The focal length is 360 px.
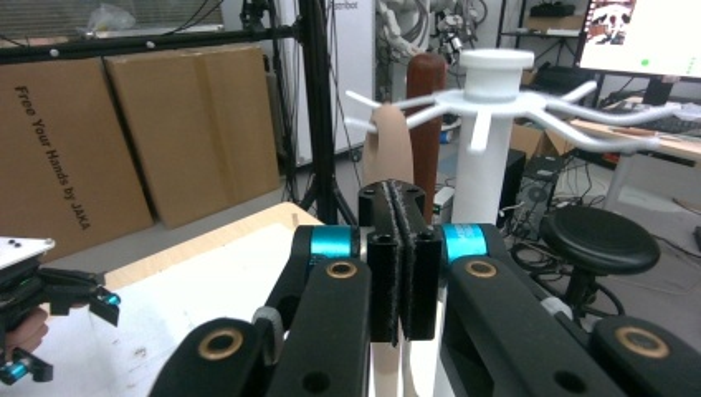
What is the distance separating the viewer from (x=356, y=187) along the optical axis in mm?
2420

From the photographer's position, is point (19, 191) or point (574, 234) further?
point (19, 191)

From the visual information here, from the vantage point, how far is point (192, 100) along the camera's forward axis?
73.14 inches

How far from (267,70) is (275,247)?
1.768 metres

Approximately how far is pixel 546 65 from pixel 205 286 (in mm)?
3047

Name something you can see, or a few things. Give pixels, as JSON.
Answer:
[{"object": "beige handle", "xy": [389, 141]}]

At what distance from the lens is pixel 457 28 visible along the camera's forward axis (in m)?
2.971

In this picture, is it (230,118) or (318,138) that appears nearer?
(318,138)

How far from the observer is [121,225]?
1.926 meters

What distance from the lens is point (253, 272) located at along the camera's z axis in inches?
26.90

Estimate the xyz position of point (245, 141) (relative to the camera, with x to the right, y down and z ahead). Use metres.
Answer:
(-0.627, -0.335, 2.136)

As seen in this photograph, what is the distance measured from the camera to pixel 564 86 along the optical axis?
8.486ft

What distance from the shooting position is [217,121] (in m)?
1.980

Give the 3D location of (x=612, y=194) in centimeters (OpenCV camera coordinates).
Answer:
(123.9, -1.6, 169.0)

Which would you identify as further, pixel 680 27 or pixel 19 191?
pixel 19 191

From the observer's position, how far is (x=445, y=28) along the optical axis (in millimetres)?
2943

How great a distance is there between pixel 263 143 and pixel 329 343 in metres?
2.263

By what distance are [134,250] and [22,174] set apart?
1.874ft
